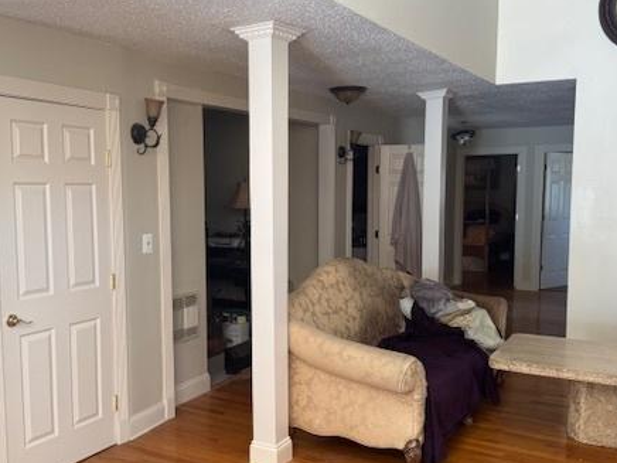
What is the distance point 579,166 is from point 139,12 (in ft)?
10.8

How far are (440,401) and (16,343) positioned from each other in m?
2.20

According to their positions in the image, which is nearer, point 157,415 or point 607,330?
point 157,415

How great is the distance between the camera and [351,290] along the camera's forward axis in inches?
153

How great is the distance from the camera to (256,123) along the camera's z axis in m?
3.04

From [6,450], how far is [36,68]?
1871 millimetres

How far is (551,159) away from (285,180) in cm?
636

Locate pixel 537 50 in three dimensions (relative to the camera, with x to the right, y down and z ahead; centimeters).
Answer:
(168, -134, 460)

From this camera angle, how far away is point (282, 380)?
320cm

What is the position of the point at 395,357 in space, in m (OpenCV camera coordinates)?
(0.43, 0.63, 3.03)

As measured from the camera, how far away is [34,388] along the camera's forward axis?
295 cm

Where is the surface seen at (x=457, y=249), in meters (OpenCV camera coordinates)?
(2.17, 0.27, 8.94)

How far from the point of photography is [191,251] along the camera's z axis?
13.9 ft

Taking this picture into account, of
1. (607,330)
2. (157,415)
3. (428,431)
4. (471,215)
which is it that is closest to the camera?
(428,431)

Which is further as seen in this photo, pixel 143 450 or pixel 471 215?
pixel 471 215

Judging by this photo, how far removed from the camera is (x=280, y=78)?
3.04m

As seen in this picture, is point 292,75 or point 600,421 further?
point 292,75

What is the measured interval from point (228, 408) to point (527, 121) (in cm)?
528

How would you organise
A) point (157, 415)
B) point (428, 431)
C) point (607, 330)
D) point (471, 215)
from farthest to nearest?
1. point (471, 215)
2. point (607, 330)
3. point (157, 415)
4. point (428, 431)

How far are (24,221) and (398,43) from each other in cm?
218

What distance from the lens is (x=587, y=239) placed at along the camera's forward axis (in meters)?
4.48

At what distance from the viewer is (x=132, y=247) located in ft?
11.6

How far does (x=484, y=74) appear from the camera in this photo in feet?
14.8
